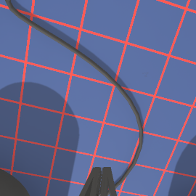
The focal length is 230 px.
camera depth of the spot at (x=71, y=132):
19cm.
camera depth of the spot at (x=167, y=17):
15cm.
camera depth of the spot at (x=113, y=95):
17cm.
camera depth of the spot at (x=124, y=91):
17cm.
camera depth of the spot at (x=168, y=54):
16cm.
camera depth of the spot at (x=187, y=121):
18cm.
